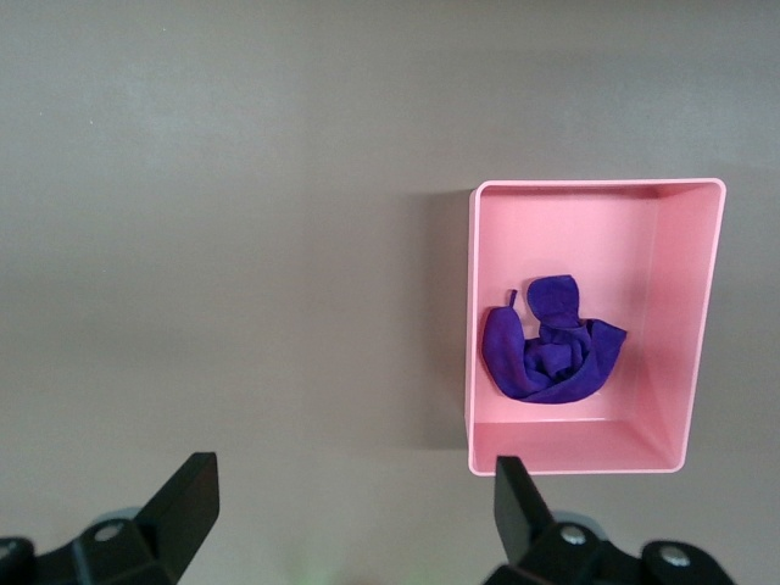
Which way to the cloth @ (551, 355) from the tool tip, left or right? Right.
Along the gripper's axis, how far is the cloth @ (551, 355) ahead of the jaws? About 38.0 cm.
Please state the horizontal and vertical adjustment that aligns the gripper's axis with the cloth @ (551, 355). 19.9 cm to the right; 5.6 cm down.
